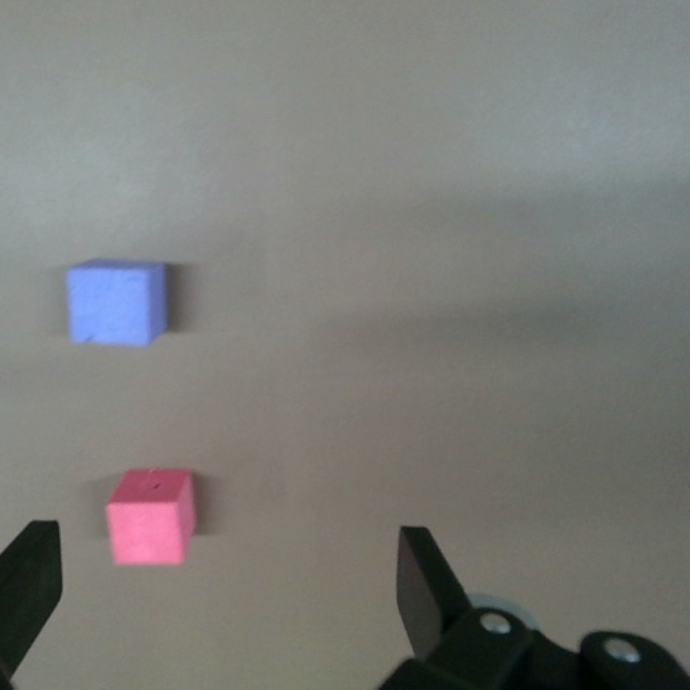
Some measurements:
> Which half of the photo could be discarded by mistake without losing the purple-blue cube located at [115, 297], left or right?
(A) left (B) right
B
> If the right half of the photo were blacked out, could you still see the red-pink cube located at [151, 509]?
(A) yes (B) no
A
